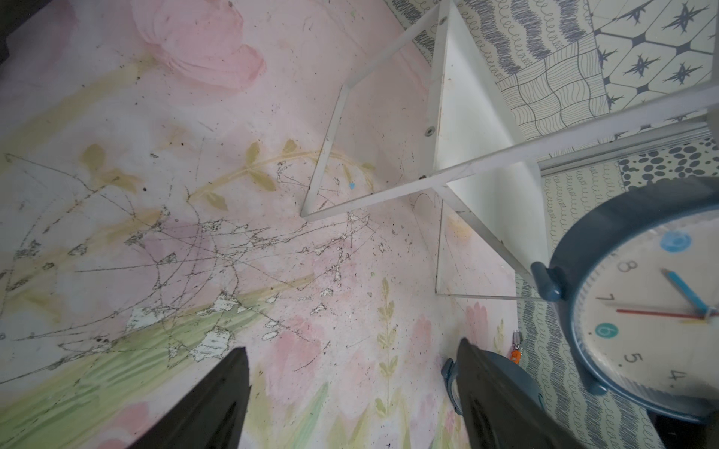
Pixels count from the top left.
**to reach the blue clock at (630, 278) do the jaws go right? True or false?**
true

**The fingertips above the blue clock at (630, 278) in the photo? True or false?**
false

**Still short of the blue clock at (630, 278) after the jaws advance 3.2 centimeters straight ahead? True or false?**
true

